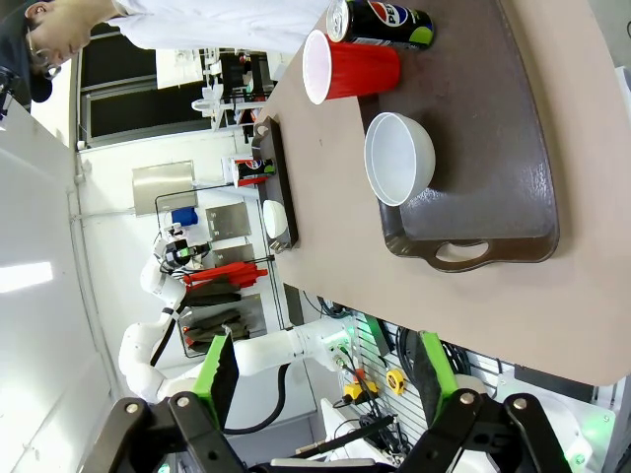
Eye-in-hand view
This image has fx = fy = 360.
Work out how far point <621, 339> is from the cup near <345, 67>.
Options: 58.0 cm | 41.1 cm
41.1 cm
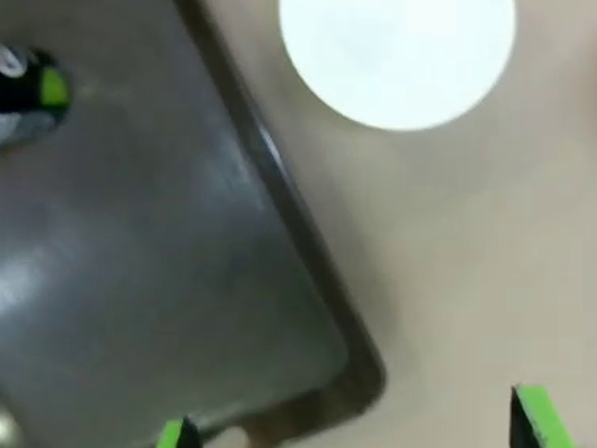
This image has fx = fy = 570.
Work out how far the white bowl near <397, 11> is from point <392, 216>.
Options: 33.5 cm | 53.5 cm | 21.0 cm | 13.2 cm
13.2 cm
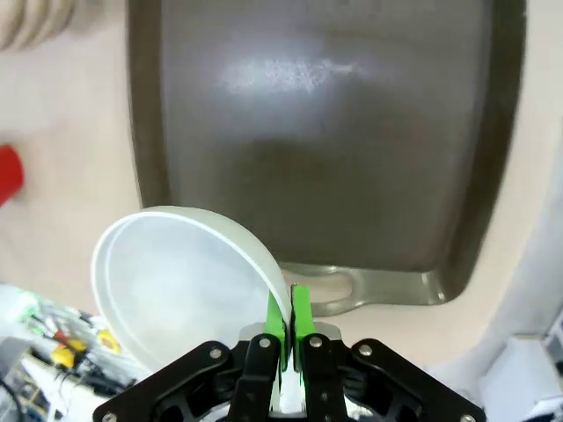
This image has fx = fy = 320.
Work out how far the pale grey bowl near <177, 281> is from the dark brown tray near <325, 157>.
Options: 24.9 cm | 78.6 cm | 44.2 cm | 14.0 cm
14.0 cm
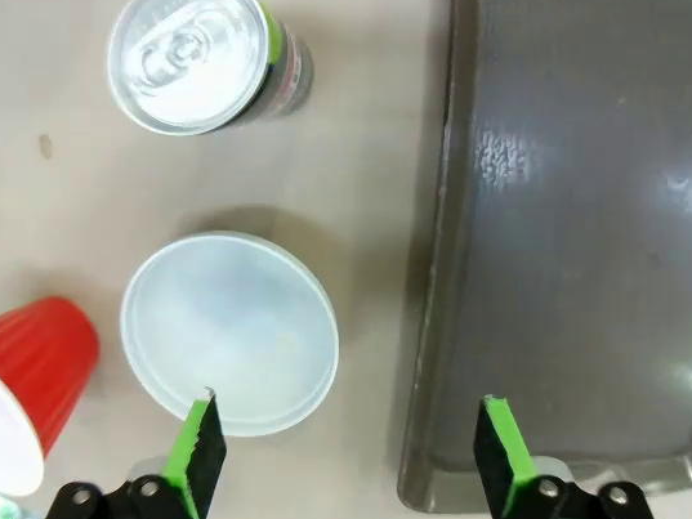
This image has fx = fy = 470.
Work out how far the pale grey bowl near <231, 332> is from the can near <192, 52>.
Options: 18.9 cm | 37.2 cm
18.9 cm
